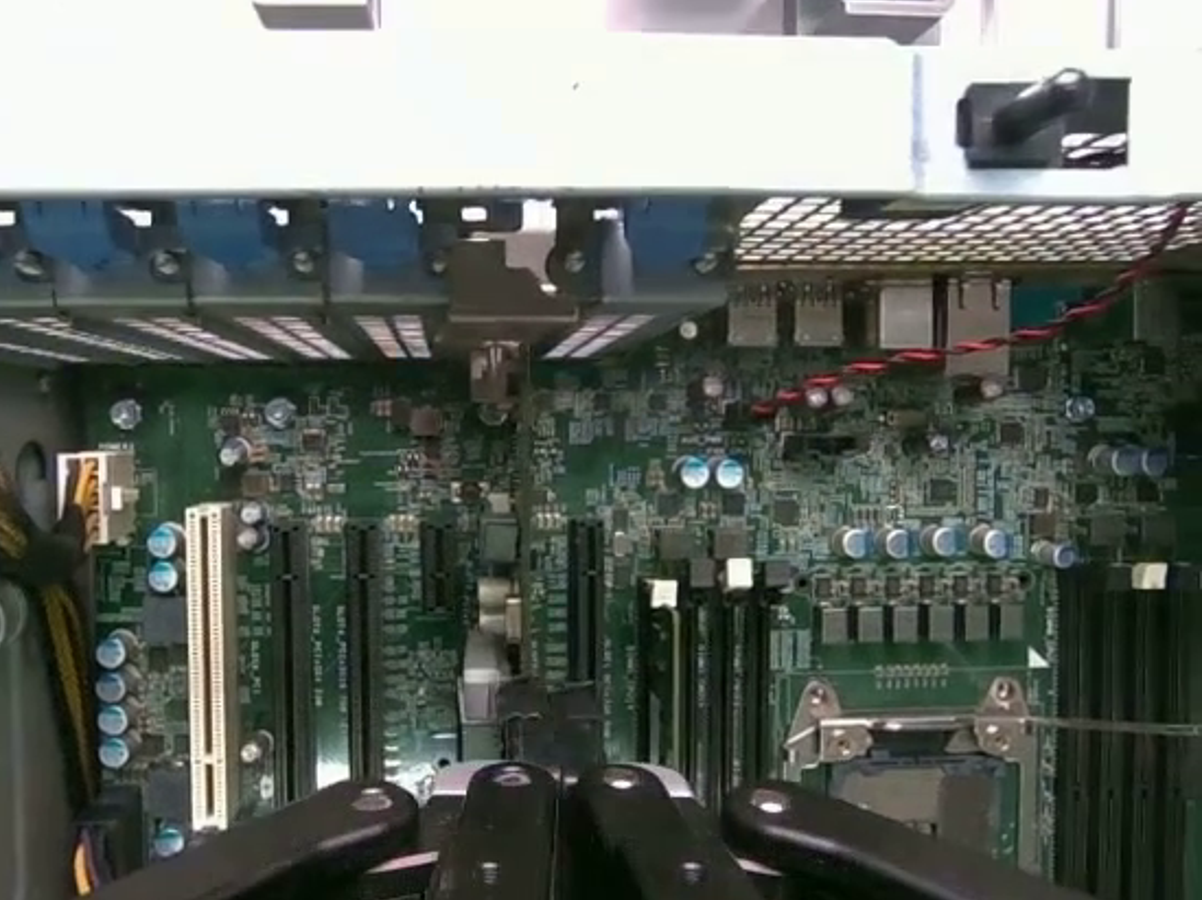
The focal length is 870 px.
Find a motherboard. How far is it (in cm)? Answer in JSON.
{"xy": [879, 592], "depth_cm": 24.8}
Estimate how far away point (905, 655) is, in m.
0.249
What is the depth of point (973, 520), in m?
0.249
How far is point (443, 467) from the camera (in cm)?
24.2
